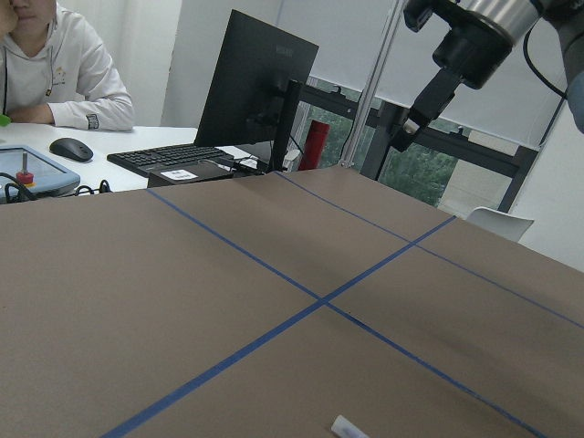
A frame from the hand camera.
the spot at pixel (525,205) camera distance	135.4 cm.
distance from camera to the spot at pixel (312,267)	68.0 cm.
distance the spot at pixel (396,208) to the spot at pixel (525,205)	52.1 cm.
